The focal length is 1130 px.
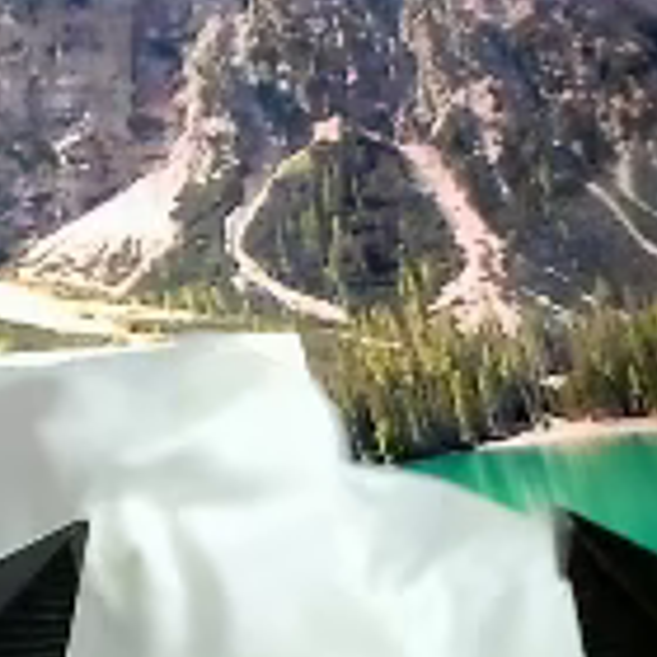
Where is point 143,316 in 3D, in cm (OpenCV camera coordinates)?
(-9.0, -0.6, 54.7)

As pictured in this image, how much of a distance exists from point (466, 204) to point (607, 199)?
0.108m

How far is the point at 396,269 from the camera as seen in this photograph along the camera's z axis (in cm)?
62.7

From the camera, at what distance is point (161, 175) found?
1.939 feet

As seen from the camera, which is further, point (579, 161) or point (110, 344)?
point (579, 161)

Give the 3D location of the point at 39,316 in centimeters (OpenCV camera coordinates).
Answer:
(-13.5, -0.6, 52.5)

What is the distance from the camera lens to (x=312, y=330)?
1.919ft

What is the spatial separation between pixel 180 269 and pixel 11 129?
0.111m

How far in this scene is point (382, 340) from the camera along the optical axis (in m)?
0.601

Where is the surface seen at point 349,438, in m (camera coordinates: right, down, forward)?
(0.011, 0.056, 0.567)

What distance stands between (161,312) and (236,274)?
49 millimetres

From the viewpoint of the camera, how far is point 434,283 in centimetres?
63.4

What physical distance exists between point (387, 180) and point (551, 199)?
114 millimetres

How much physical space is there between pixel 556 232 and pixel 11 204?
1.068ft

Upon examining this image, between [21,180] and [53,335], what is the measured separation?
0.287 ft

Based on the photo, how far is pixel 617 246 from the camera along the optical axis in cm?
70.7

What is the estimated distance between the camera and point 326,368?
57.9 centimetres

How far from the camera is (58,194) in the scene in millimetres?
562

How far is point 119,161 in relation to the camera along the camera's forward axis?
1.926 feet

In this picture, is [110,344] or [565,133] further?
[565,133]
